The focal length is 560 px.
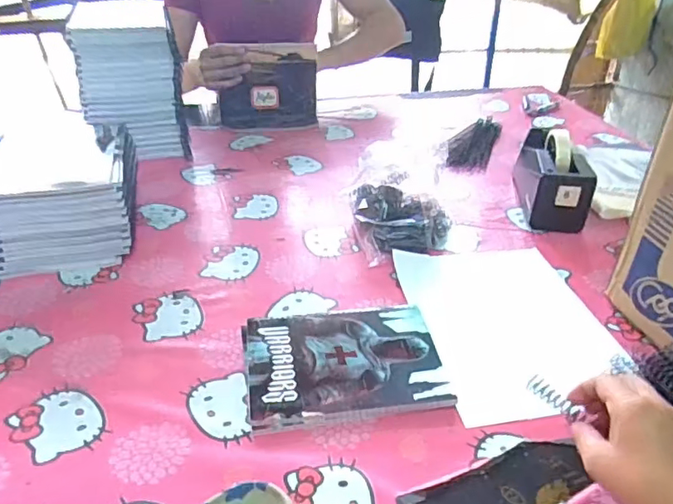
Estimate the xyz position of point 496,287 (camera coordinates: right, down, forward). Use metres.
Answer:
(0.204, 0.045, 0.716)

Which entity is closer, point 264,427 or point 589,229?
point 264,427

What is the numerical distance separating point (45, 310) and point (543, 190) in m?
0.673

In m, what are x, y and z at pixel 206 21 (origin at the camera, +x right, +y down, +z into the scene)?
(-0.318, -0.561, 1.372)

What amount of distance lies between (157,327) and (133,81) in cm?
49.5

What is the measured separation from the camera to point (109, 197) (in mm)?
696

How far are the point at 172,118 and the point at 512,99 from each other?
798 millimetres

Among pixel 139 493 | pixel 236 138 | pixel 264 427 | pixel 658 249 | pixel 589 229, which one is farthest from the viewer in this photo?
pixel 236 138

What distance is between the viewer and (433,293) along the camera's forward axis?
69.7 cm

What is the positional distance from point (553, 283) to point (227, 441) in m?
0.456

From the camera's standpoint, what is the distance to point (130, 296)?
679 millimetres

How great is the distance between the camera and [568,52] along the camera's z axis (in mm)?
2084

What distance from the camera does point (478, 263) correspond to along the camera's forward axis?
2.506 ft

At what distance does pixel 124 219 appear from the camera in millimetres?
713

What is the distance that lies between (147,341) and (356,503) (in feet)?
0.962

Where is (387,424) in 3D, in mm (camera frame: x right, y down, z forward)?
(47, 161, 527)

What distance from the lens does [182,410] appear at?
1.764 feet

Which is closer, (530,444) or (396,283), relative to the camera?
(530,444)

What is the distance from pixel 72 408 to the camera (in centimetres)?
53.7

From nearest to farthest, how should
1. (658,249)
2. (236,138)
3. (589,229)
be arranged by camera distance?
(658,249) → (589,229) → (236,138)

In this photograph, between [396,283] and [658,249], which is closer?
[658,249]

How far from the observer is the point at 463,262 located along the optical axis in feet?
2.510

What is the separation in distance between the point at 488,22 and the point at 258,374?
1.746 m
